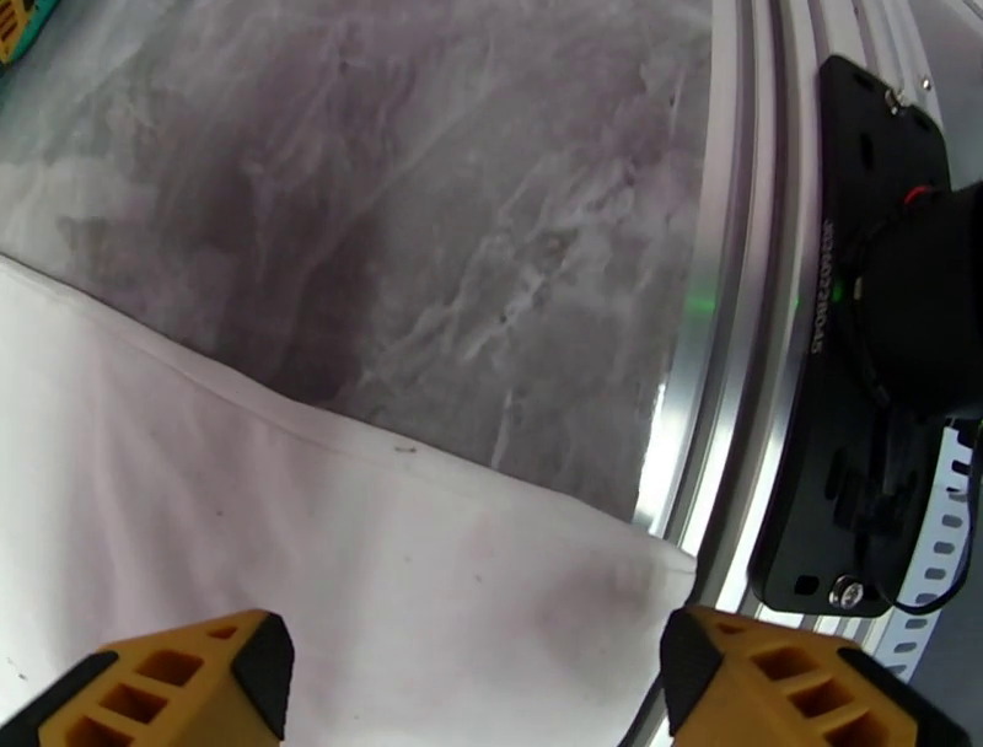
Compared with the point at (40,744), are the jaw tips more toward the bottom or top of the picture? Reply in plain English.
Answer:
The jaw tips are closer to the top edge than the point at (40,744).
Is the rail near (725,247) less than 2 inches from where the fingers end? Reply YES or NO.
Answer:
NO
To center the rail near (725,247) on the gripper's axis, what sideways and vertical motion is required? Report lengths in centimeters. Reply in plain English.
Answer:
To line the gripper up with the rail near (725,247) in its own frame, it should move 7.1 centimeters right and 5.8 centimeters up.
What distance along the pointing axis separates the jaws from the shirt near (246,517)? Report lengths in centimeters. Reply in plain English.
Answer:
Measured along the approach axis, the fingertips are short of the shirt near (246,517) by 4.9 centimeters.
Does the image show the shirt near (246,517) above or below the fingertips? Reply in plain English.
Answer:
In the image, the shirt near (246,517) is above the fingertips.
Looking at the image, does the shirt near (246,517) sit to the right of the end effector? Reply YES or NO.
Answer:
NO
